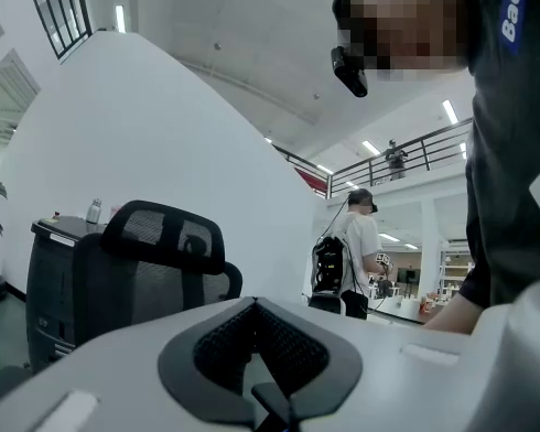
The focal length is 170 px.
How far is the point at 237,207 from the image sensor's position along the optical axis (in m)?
1.652

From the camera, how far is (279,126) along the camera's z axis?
5846 millimetres

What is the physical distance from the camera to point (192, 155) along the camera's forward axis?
1484 mm

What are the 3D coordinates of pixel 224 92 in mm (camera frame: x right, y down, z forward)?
(-1475, -4225, 4742)

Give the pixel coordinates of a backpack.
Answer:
(347, 256)

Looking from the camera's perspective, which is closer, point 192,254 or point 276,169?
point 192,254

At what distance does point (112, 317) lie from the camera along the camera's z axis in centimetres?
27.7

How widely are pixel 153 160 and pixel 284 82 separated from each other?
15.767ft

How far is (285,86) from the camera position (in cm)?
434.2

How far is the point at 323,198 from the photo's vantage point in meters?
4.718

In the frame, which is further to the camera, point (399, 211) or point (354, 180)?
point (354, 180)

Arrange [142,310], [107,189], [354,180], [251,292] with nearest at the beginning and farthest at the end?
[142,310]
[107,189]
[251,292]
[354,180]

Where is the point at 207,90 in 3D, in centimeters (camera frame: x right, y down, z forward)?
(-72.6, -152.8, 165.3)

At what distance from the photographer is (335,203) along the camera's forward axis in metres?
4.418

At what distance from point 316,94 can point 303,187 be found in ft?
13.436

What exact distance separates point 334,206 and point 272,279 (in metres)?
3.325

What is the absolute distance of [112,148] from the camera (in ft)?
3.623

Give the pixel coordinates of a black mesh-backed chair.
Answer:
[161, 245]

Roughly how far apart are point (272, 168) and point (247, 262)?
113.2cm
